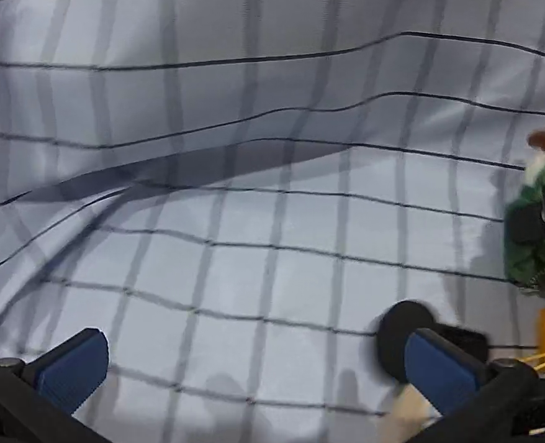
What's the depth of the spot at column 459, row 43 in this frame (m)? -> 0.207 m
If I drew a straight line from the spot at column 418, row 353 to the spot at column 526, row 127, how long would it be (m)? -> 0.182 m
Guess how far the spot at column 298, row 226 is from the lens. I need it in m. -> 0.255 m
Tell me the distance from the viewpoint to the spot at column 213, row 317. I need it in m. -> 0.223 m
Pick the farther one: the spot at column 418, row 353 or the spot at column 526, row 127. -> the spot at column 526, row 127
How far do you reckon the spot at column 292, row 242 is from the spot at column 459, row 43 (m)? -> 0.137 m
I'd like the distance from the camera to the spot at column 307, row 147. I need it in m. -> 0.267 m
